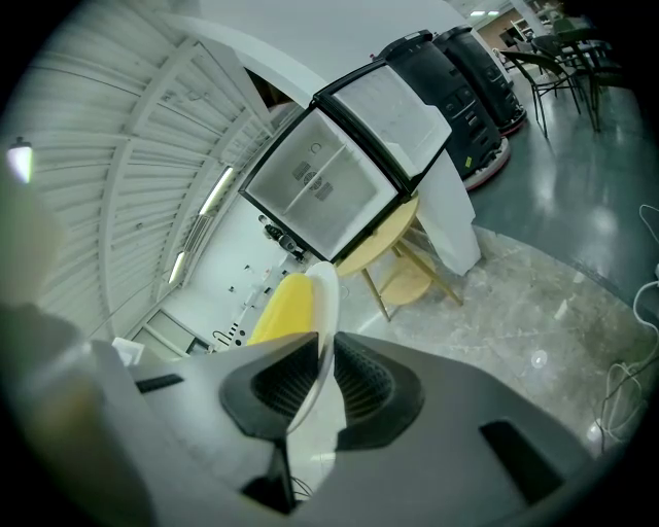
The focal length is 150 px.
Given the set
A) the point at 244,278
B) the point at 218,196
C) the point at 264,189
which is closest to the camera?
the point at 264,189

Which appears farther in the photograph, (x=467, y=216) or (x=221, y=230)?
(x=221, y=230)

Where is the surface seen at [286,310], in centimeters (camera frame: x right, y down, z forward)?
(-3.7, 4.5, 13.2)

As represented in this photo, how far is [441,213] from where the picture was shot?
649 millimetres

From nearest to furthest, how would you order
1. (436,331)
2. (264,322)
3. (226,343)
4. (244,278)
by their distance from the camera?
(264,322)
(436,331)
(226,343)
(244,278)

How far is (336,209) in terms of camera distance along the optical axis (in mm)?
746

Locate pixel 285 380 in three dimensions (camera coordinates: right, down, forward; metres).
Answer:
(-0.023, 0.065, 0.070)

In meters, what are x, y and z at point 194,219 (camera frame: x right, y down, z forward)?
(-3.326, -1.003, 3.076)

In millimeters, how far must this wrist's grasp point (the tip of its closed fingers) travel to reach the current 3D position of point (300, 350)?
25

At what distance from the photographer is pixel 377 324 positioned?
3.777 feet

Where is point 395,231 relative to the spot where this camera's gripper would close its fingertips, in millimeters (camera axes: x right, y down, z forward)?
(233, -150, 382)

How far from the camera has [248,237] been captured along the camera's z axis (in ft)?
12.84

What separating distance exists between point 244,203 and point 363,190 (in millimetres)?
3832

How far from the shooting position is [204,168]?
2183 mm

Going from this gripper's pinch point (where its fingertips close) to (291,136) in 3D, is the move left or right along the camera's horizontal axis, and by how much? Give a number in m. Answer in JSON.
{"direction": "left", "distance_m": 0.117}

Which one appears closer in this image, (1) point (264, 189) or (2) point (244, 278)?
(1) point (264, 189)

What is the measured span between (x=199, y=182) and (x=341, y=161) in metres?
3.17

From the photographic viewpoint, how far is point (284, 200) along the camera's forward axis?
2.324ft

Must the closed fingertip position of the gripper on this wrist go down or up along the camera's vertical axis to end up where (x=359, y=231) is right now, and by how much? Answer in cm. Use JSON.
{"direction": "up", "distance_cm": 16.6}

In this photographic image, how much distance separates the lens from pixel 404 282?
869 millimetres

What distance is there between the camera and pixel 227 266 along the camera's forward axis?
4.21 metres

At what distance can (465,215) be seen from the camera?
2.168ft

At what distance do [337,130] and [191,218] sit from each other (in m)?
4.14

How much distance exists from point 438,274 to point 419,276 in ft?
1.18

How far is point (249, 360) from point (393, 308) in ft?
4.10

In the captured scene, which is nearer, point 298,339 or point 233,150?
point 298,339

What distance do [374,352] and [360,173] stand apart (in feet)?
2.40
